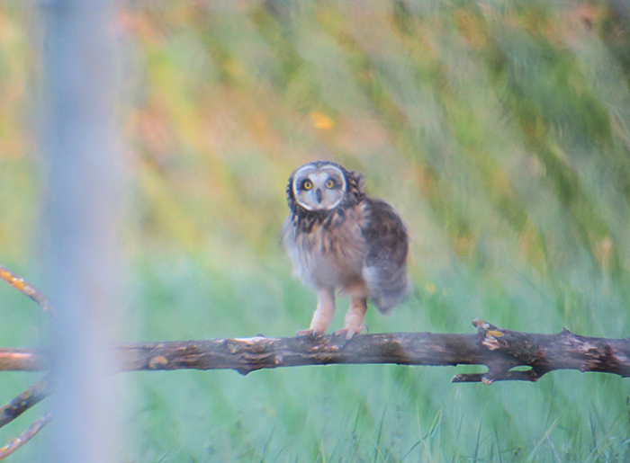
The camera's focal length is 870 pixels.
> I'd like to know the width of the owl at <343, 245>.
The owl at <343, 245> is roughly 0.21 m across.
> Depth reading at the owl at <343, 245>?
Looking through the camera, the owl at <343, 245> is about 1.60 m away.
